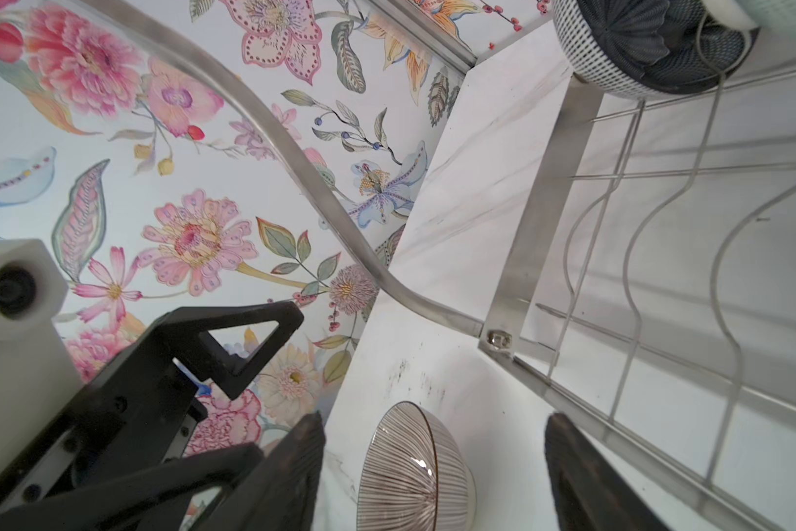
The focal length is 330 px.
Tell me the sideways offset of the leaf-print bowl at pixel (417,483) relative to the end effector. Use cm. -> left by 0.8 cm
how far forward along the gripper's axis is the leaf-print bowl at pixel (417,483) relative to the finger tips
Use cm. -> 10.3 cm
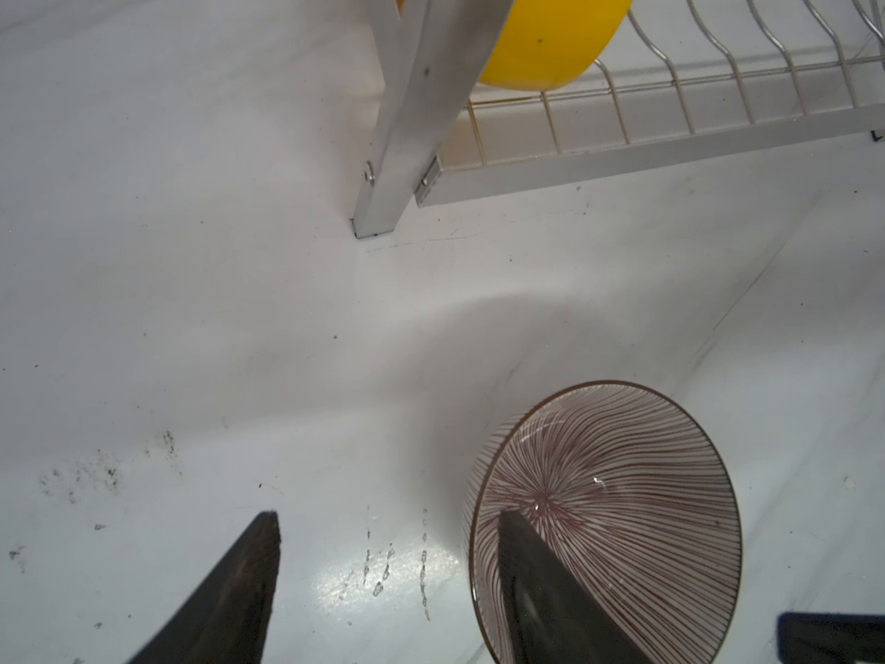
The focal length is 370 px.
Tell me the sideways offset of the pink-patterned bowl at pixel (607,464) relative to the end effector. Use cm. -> right by 10.8 cm
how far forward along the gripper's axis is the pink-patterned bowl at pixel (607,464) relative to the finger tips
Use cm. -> 7.2 cm
